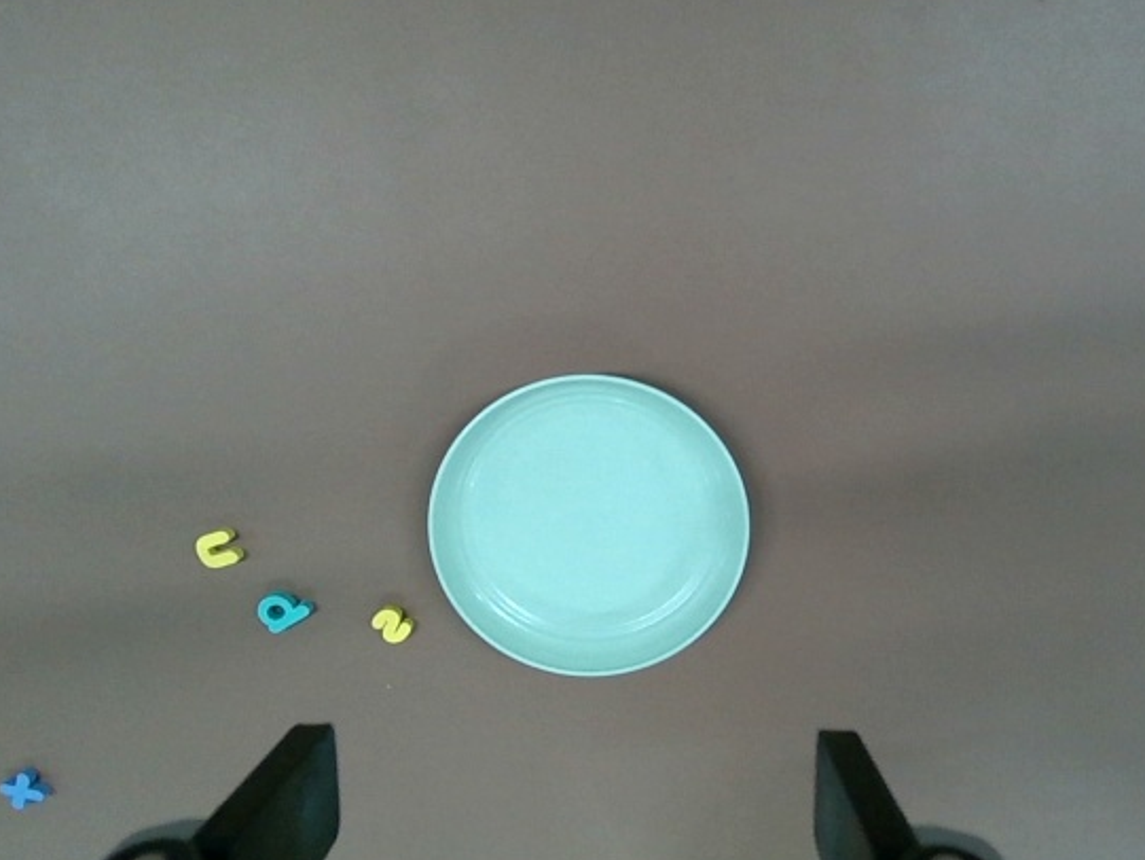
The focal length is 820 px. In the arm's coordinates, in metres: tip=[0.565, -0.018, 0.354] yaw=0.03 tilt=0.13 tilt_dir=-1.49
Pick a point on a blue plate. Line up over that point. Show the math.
Blue plate: pixel (587, 520)
Spot straight below the gripper: (610, 410)
Gap right in the picture: about -0.016 m
Gap up in the picture: about -0.073 m
Picture right, in the arm's axes = (cos(yaw), sin(yaw)) = (cos(0.03), sin(0.03)) = (1.000, 0.030)
Picture up, in the arm's axes = (-sin(yaw), cos(yaw)) = (-0.030, 1.000)
Move = gap right * picture right + gap up * picture up = -0.016 * (1.000, 0.030) + (-0.073) * (-0.030, 1.000) = (-0.014, -0.073) m
Goal = tip + move = (0.565, -0.018) + (-0.014, -0.073) = (0.551, -0.091) m
Distance to move = sqrt((-0.014)^2 + (-0.073)^2) = 0.074 m
Already lined up (within 0.02 m)? 0.074 >= 0.02, so no
